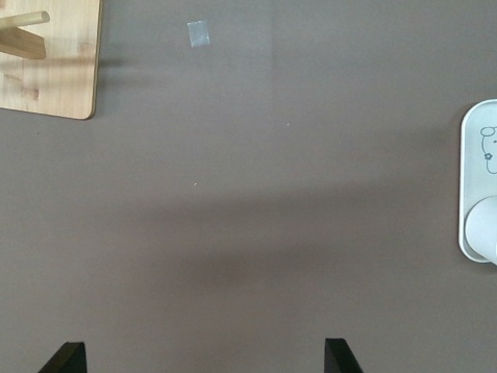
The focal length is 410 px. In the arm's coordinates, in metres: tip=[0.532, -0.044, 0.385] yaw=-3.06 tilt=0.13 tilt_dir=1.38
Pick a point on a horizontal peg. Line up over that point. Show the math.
Horizontal peg: at (34, 18)
Spot straight below the gripper: (236, 181)
Offset right in the image ≈ -0.169 m
Offset up in the image ≈ 0.177 m
Image right, in the arm's axes = (cos(yaw), sin(yaw)) = (cos(-3.06), sin(-3.06)) = (-0.997, -0.082)
Image up, in the arm's axes = (-sin(yaw), cos(yaw)) = (0.082, -0.997)
Move = offset right × image right + offset up × image up = -0.169 × (-0.997, -0.082) + 0.177 × (0.082, -0.997) = (0.183, -0.163) m
Target = tip + move = (0.532, -0.044) + (0.183, -0.163) = (0.715, -0.207) m
Distance to move = √(0.183² + (-0.163)²) = 0.245 m
Lined up already (within 0.02 m)? 0.245 ≥ 0.02, so no
